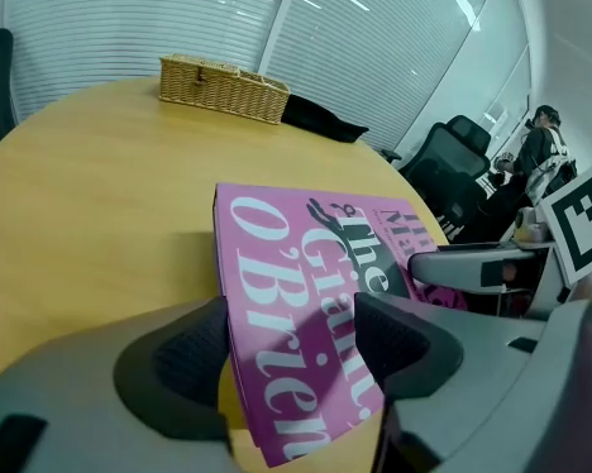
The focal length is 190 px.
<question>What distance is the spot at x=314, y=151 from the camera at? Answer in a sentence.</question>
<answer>The distance from the camera to the spot at x=314, y=151 is 39.5 cm.</answer>
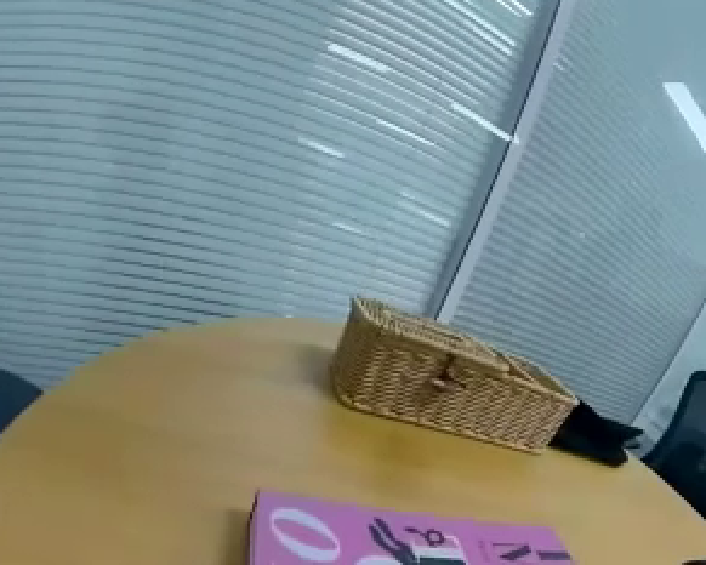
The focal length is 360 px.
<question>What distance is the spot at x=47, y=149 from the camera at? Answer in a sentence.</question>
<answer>The distance from the camera to the spot at x=47, y=149 is 45.7 cm.</answer>
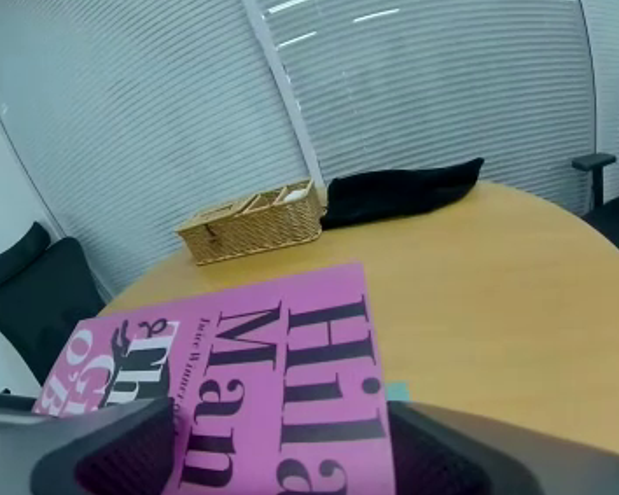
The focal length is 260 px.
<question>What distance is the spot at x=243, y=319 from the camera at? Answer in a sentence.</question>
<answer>The distance from the camera to the spot at x=243, y=319 is 10.7 cm.</answer>
